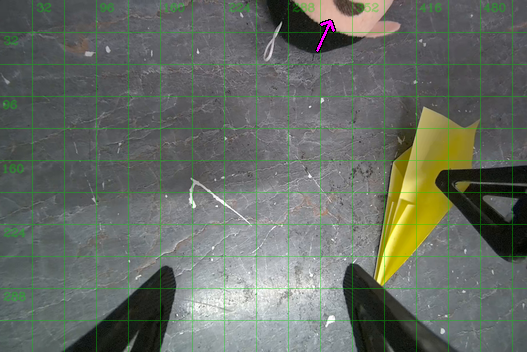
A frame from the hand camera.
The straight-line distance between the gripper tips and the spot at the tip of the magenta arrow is 6.9 in.
